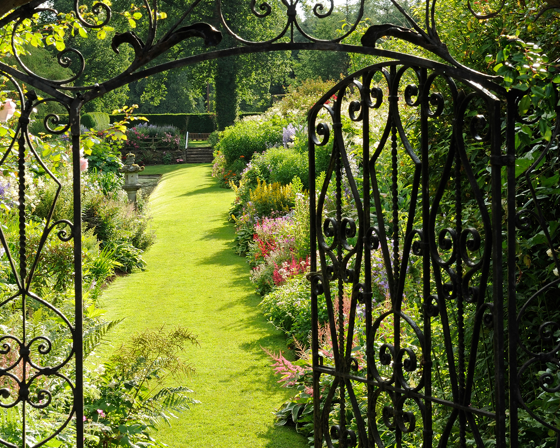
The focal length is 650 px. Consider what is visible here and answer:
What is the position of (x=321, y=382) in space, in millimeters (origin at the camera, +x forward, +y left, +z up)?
(5618, -354, -1366)

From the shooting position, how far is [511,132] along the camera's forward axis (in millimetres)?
2328

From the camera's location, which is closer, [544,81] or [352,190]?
[544,81]

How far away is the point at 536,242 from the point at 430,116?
83 centimetres

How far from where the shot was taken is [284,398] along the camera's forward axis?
5.72 m

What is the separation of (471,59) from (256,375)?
145 inches

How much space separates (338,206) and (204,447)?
105 inches

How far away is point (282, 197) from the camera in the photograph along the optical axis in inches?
458

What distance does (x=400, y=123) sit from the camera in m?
2.64

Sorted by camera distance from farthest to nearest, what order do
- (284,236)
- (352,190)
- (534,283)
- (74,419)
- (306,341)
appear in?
(284,236), (306,341), (74,419), (534,283), (352,190)

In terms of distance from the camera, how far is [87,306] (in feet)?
21.5

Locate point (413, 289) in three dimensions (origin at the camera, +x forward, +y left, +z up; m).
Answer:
(4.49, -0.93, -0.45)

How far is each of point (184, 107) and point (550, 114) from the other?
47.3 m

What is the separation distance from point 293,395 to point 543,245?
10.0 feet

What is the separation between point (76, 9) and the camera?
231 centimetres

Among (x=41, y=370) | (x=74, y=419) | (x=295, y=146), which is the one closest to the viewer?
(x=41, y=370)

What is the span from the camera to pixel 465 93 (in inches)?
163

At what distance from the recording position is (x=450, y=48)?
156 inches

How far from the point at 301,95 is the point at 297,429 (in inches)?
683

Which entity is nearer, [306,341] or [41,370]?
[41,370]

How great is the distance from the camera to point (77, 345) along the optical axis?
7.66 ft

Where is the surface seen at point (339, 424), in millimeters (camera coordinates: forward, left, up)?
(3076, -282, -944)

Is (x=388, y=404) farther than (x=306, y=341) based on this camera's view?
No
